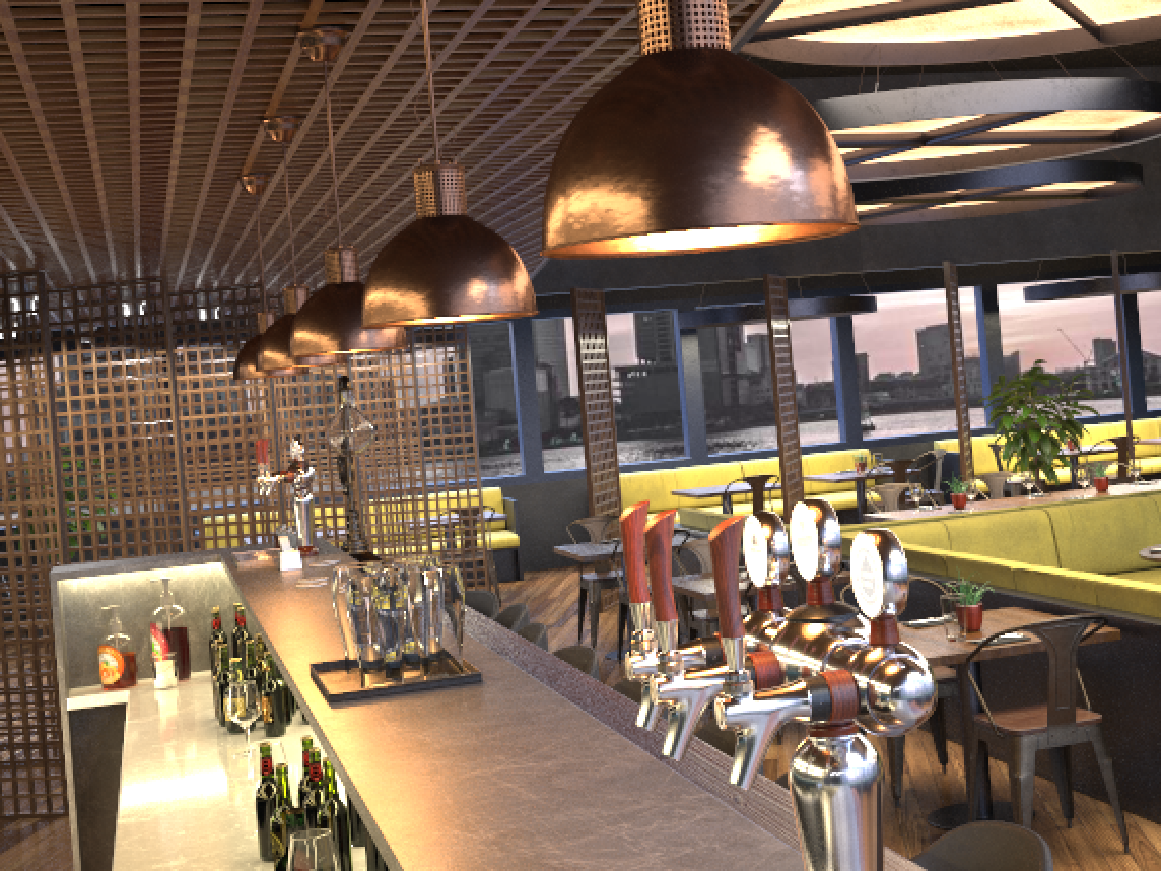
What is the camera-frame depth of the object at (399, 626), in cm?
341.6
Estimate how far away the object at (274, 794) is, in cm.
420.9
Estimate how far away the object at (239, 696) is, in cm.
554.3
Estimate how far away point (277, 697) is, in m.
5.55
